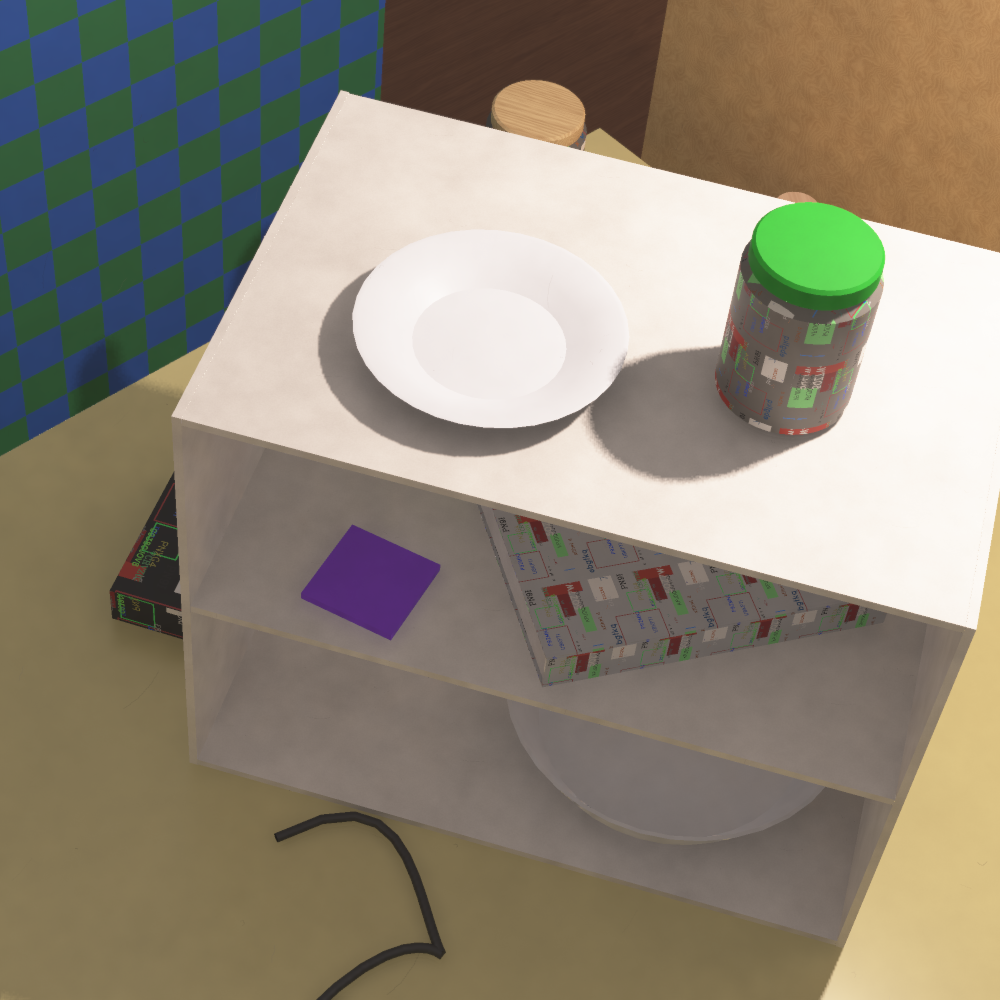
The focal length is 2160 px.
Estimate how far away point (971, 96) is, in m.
1.688
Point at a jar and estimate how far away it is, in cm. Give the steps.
Position in the image: (800, 318)
Edges: (775, 432), (827, 204)
Apparent span = √((827 - 775)² + (432 - 204)²) = 234 px
Actual span ≈ 13.1 cm
Depth = focal length · actual span / apparent span = 2160 · 13.1 / 234 = 120.9 cm
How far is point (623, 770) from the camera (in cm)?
148.5
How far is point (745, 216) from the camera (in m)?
1.351
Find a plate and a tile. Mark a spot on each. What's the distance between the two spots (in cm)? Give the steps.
Plate: pixel (490, 328), depth ≈ 126.4 cm
Tile: pixel (370, 582), depth ≈ 135.2 cm
Gap across the image ≈ 17.0 cm
Depth gap = 135.2 - 126.4 = 8.8 cm
Distance = √(gap across the image² + depth gap²) = √(17.0² + 8.8²) = 19.1 cm
